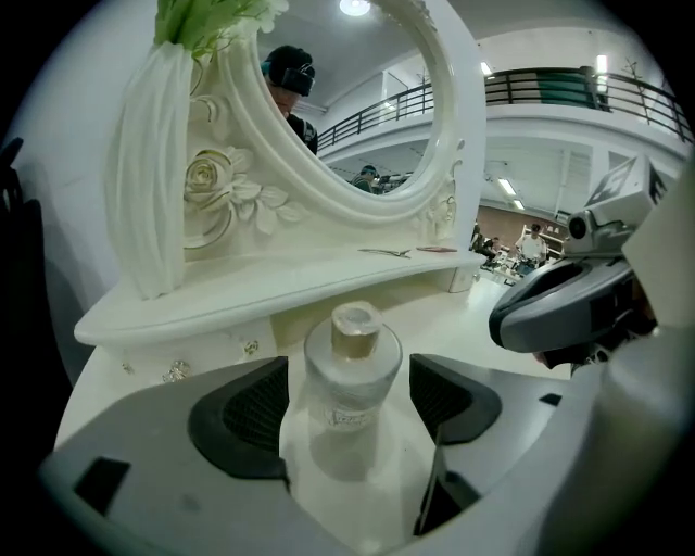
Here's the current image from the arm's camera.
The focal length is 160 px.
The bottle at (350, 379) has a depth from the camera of 8.4 centimeters.
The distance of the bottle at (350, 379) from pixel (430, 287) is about 36.1 centimeters.
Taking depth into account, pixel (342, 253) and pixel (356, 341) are 17.5 centimeters apart.
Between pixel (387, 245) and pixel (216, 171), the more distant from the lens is pixel (387, 245).
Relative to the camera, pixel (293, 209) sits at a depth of 21.2 centimeters.
